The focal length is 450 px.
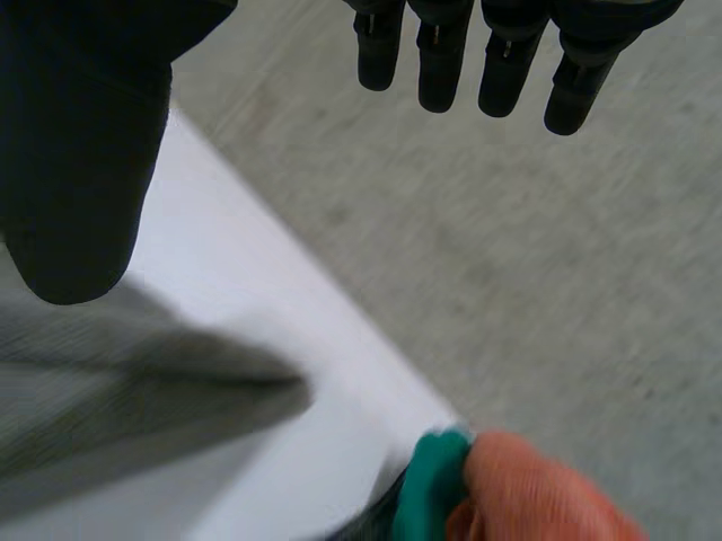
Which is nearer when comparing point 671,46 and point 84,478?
point 84,478

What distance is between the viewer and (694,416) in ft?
1.748

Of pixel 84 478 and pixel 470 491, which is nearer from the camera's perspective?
pixel 84 478

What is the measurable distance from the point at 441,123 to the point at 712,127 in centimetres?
28.6

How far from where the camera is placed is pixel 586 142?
50.5 cm

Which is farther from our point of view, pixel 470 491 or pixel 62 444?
pixel 470 491

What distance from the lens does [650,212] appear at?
0.501 meters

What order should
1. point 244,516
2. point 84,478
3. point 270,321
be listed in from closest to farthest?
point 84,478 → point 244,516 → point 270,321

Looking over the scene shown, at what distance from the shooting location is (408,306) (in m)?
0.604

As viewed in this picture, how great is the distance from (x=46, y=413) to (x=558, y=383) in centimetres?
54.7

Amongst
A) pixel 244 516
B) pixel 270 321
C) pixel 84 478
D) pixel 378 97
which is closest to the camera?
pixel 84 478

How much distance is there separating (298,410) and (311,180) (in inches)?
13.08

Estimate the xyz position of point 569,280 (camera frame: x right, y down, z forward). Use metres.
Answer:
(0.259, 0.016, 0.541)

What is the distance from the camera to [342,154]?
58.7 centimetres

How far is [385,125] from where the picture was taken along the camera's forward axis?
564 mm

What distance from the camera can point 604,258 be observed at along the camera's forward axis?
1.720 ft

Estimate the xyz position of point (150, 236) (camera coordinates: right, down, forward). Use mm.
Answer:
(-188, -28, 404)

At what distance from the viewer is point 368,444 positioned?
0.410 metres

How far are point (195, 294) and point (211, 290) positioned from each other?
24 mm

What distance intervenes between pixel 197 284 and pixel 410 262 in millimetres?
286

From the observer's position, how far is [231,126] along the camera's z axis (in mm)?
622

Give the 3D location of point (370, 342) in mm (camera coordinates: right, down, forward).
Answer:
(18, 98, 579)

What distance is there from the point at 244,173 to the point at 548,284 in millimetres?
434
